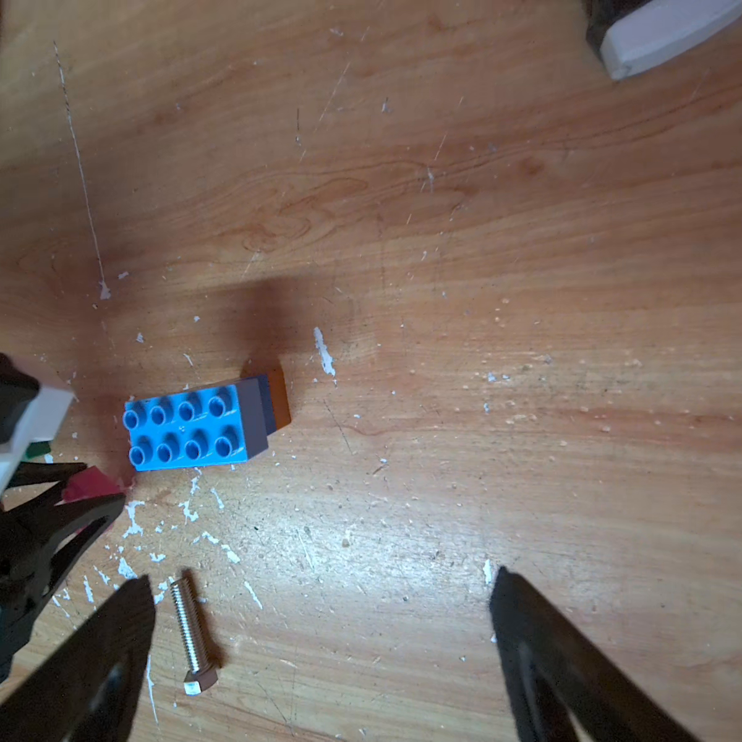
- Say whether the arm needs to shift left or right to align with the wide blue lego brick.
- Left
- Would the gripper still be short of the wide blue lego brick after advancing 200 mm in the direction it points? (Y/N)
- N
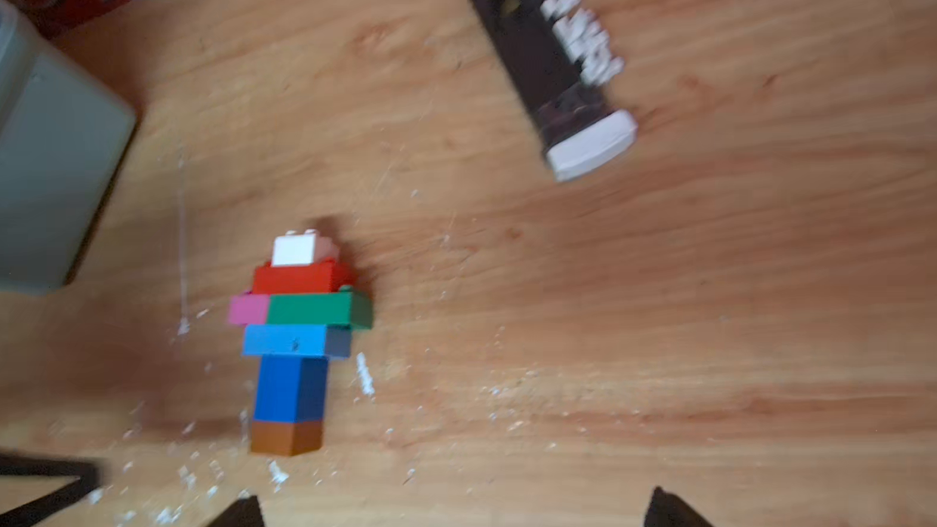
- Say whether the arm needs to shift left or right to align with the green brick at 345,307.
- Left
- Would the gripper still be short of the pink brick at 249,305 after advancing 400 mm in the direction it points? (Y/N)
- N
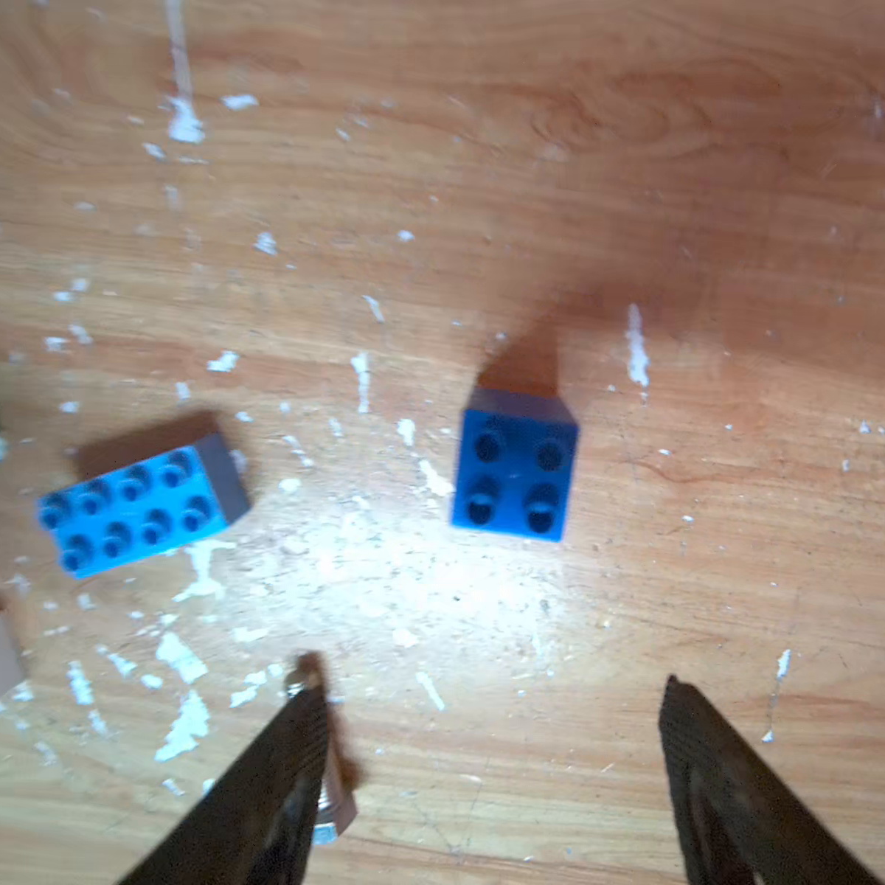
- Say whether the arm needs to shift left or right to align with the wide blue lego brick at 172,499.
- Left
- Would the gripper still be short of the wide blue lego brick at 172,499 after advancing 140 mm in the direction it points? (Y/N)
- N
